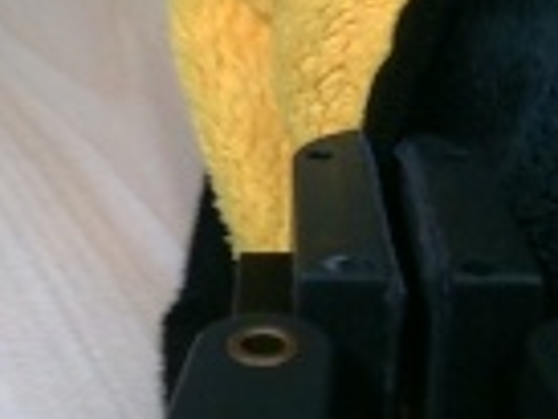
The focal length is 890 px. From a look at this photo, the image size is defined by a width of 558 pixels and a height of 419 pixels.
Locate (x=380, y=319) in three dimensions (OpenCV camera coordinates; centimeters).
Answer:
(0.9, 0.9, 7.7)

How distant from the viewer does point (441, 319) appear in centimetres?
7.6

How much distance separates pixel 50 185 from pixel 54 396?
0.119 ft

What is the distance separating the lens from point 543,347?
2.78 inches

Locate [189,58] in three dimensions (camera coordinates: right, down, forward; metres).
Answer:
(-0.015, -0.025, 0.144)

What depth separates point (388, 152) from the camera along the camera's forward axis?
0.10m

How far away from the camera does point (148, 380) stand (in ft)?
0.42

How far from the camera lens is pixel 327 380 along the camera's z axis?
0.221 feet

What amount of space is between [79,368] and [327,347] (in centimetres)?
7.0

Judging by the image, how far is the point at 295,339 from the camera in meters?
0.07

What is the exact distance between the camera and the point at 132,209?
14.4 cm

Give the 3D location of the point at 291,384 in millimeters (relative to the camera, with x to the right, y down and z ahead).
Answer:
(1, 13, 67)

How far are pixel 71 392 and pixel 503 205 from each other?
0.240 feet

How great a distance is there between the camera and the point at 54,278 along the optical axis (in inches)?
5.50

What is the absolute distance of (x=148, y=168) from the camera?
0.15 metres
